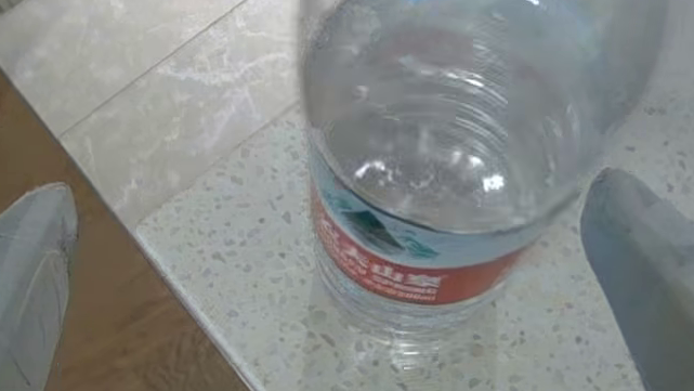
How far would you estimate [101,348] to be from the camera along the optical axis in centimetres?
111.7

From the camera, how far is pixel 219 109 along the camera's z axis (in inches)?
50.85

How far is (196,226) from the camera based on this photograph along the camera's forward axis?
26.4 cm

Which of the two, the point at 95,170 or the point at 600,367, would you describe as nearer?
the point at 600,367

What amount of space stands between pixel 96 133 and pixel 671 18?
1151mm

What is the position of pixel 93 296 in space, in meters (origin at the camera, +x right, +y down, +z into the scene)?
(-0.434, 0.171, 1.147)

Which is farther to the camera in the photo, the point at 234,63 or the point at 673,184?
the point at 234,63

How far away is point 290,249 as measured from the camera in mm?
261

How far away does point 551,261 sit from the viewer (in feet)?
0.85

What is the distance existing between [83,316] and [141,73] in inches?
19.03

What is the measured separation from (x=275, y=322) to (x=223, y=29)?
118.5 cm

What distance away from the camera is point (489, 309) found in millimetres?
253

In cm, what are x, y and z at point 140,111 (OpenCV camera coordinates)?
(-39.3, -16.0, 129.6)

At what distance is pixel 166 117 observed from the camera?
1290 millimetres

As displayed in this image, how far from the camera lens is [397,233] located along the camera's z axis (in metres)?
0.14

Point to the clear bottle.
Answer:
[449,169]

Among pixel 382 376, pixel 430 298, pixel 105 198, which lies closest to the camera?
pixel 430 298

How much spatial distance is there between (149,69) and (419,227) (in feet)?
4.20
